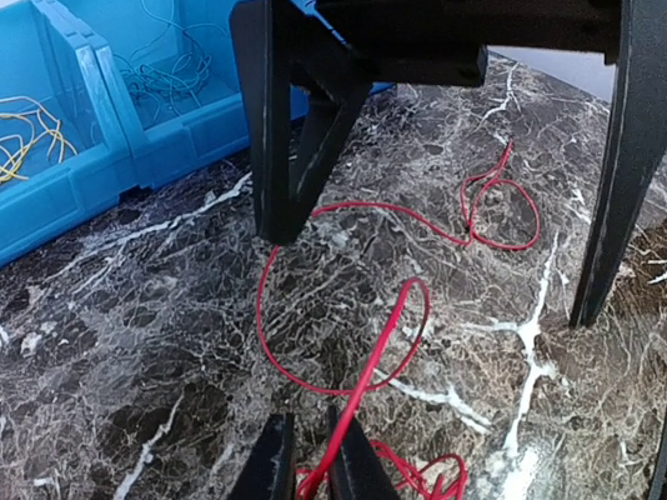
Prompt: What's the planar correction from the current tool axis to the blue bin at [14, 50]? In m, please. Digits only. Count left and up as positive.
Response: 0.282, 0.086

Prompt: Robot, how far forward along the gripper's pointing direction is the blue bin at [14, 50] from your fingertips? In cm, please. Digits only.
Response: 29.9

